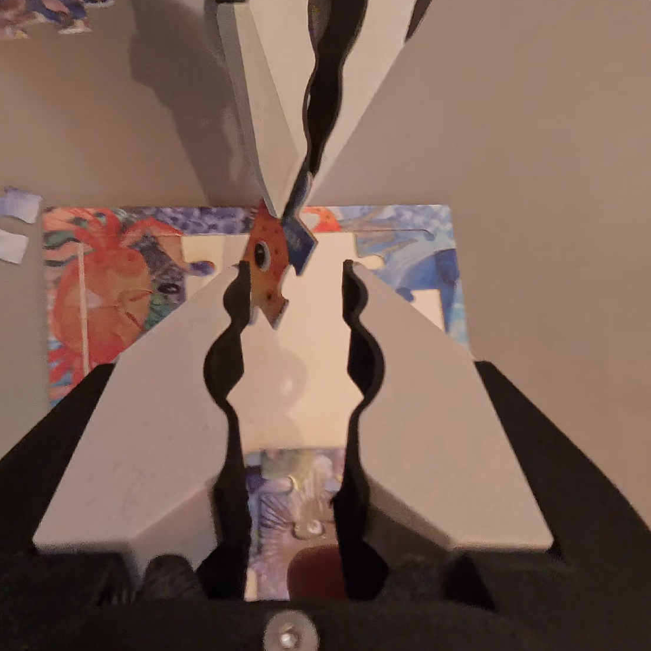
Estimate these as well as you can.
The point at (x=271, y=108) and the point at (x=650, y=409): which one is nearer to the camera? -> the point at (x=271, y=108)
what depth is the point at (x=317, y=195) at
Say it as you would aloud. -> two hundred fifty-eight millimetres
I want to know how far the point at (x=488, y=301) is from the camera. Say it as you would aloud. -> two hundred eighty-two millimetres
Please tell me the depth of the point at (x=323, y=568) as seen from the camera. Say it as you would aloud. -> two hundred thirty-five millimetres
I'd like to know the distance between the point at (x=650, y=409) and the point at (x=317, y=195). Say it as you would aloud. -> two hundred forty-one millimetres
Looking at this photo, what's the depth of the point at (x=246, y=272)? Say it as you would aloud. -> one hundred thirty-three millimetres
